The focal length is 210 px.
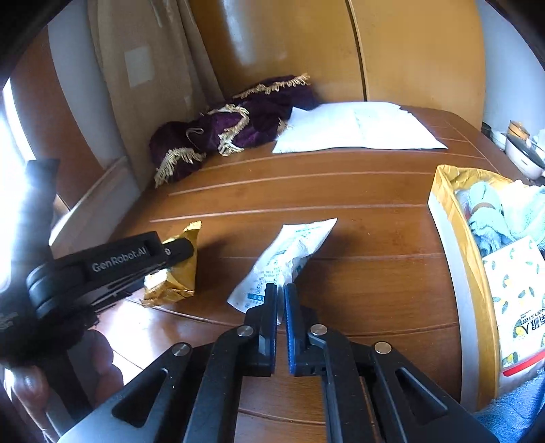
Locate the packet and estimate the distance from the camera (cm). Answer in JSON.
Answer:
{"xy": [173, 286], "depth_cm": 15.1}

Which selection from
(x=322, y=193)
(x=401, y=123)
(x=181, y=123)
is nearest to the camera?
(x=322, y=193)

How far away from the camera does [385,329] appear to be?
119mm

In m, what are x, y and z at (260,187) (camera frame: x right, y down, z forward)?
(-0.023, -0.061, 0.264)

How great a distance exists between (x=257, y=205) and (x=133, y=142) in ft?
1.011

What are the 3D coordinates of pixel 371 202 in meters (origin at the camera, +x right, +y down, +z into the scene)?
(0.097, -0.034, 0.200)

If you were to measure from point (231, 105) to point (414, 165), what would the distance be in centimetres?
34.0

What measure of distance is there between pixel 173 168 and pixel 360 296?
1.188ft

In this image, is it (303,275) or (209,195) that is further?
(209,195)

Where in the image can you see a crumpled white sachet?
(293,245)

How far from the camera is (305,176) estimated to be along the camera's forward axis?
25.9 cm

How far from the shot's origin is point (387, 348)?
6.3 centimetres

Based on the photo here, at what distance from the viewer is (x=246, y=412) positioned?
101mm

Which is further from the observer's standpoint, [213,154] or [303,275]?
[213,154]

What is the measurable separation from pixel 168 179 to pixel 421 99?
657mm

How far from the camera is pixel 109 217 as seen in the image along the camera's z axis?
301 mm

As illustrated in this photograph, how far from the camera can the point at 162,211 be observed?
0.963 ft

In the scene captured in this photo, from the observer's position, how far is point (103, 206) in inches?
11.09

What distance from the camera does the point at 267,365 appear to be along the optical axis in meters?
0.065
